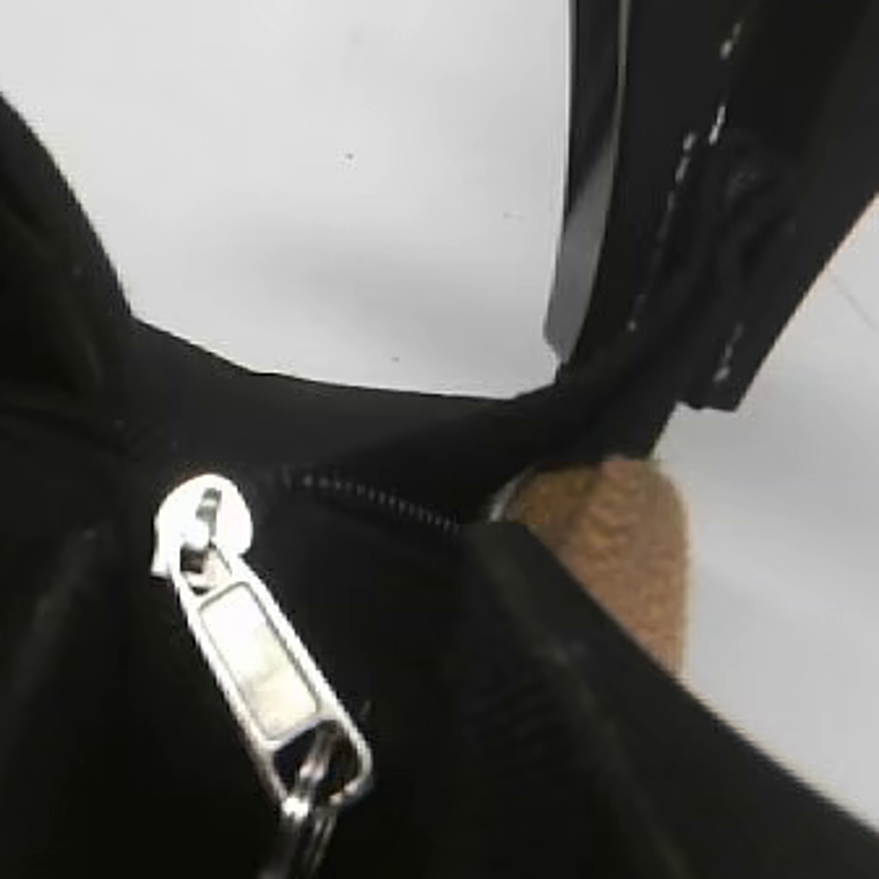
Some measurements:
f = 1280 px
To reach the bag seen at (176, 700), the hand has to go left.
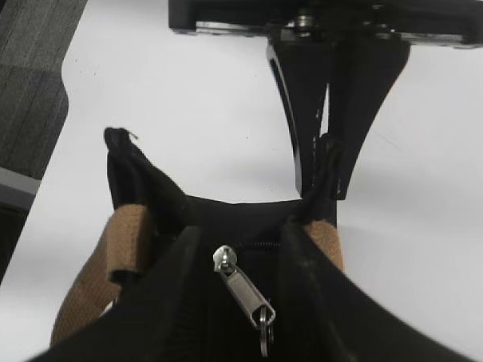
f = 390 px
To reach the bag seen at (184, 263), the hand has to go left.
